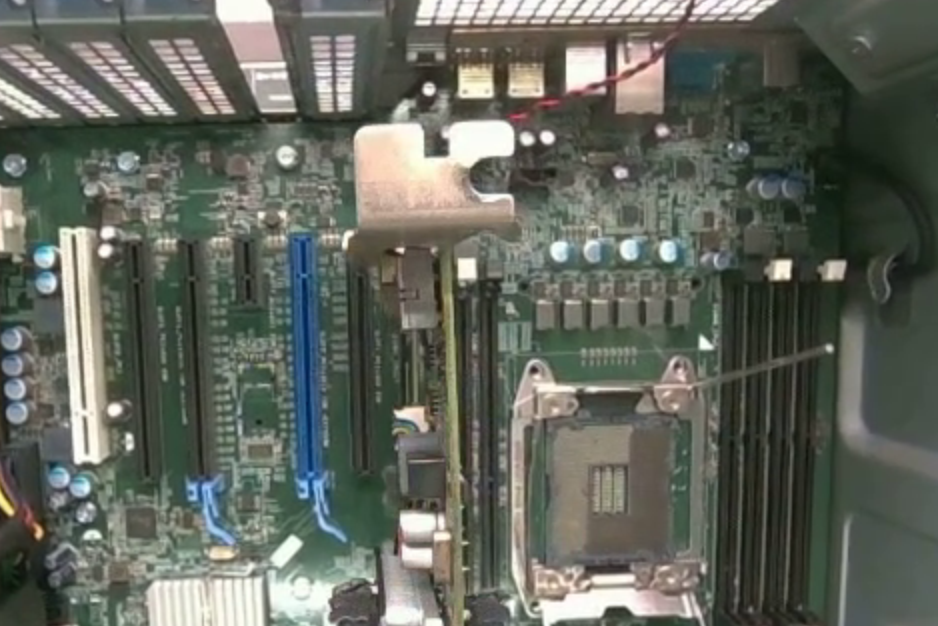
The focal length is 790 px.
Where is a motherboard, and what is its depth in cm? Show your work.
Pixel: (239, 409)
Edges: (6, 390), (832, 385)
Size in the image = √((832 − 6)² + (390 − 385)²) = 826 px
True size ≈ 31.7 cm
Depth = focal length × true size / size in the image = 790 × 31.7 / 826 = 30.3 cm
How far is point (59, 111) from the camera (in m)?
0.27
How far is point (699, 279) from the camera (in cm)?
30.0
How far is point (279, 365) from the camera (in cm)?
29.9
